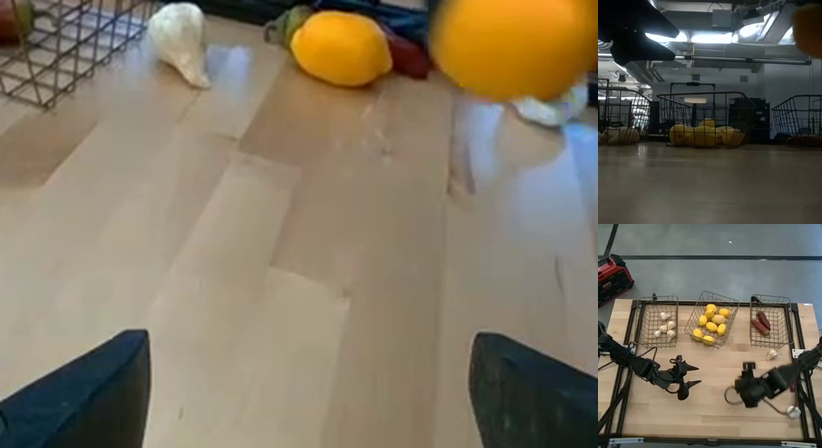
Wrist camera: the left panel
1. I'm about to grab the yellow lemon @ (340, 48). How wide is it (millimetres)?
about 79 millimetres
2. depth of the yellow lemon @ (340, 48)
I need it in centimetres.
about 50.4 centimetres
